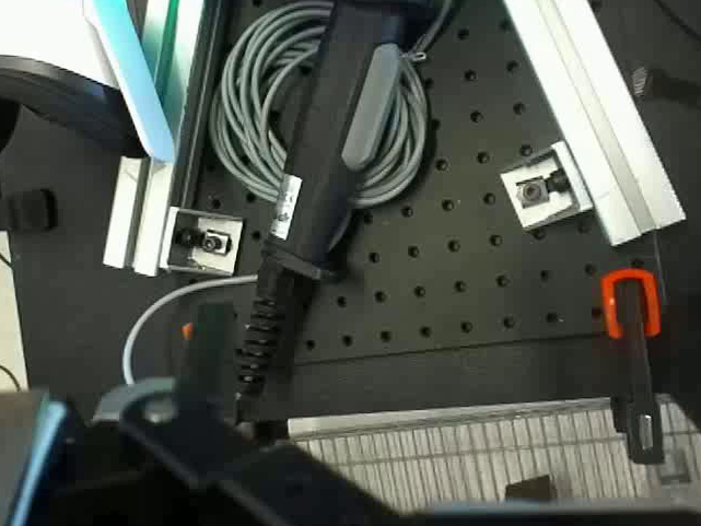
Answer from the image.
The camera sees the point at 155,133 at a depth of 42cm.
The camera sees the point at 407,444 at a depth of 123cm.
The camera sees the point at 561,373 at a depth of 50cm.
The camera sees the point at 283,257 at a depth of 47cm.
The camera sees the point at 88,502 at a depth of 11cm.
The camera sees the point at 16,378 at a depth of 155cm.
